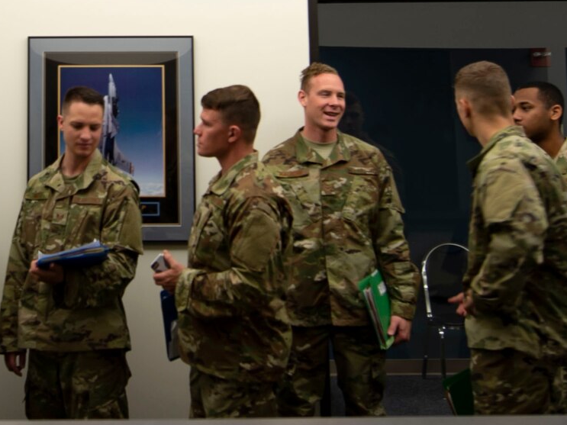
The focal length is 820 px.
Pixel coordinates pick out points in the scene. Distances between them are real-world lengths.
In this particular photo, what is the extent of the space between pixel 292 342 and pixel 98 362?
843mm

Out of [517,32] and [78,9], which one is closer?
[78,9]

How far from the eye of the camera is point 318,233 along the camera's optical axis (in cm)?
375

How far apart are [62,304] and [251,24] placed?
1735 millimetres

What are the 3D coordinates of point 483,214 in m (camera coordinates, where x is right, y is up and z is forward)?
(0.68, 0.00, 3.00)

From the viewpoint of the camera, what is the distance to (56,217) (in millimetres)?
3526

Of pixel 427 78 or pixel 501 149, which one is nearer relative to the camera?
pixel 501 149

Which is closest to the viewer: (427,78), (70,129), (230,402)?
(230,402)

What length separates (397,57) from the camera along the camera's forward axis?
202 inches

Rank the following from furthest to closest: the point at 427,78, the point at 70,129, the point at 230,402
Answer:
the point at 427,78 > the point at 70,129 > the point at 230,402

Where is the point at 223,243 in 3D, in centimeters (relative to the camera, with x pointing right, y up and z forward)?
(-22, -11, 285)

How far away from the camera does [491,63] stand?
10.8ft

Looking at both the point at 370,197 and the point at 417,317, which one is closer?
the point at 370,197

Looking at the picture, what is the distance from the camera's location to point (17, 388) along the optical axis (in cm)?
403

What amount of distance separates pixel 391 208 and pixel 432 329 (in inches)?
69.3

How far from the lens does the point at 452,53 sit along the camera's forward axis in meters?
5.21

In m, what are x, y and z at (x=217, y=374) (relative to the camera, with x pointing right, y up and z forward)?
(-0.24, -0.57, 2.91)

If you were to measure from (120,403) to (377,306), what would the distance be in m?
1.20

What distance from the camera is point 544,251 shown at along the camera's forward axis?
10.2 ft

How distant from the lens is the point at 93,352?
351cm

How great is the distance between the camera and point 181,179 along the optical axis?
413cm

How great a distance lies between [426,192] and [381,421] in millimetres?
3544

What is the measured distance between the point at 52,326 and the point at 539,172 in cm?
200
